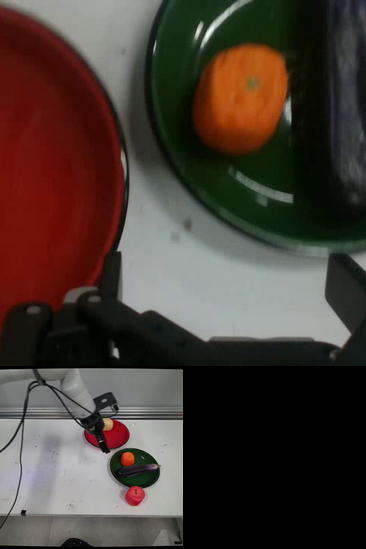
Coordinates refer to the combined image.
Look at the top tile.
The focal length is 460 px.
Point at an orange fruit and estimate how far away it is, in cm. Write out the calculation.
Location: (238, 98)
Endpoints: (224, 153), (254, 44)
Size in pixels = sqrt((254 - 224)**2 + (153 - 44)**2) = 113 px
Real size ~ 7.0 cm
Distance = focal length * real size / size in pixels = 460 * 7.0 / 113 = 28.5 cm
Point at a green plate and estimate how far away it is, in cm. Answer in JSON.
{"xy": [184, 152], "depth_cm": 30.6}
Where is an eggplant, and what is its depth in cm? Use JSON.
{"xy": [343, 114], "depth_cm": 28.7}
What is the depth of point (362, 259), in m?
0.313
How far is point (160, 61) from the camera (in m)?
0.302
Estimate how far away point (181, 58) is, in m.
0.320
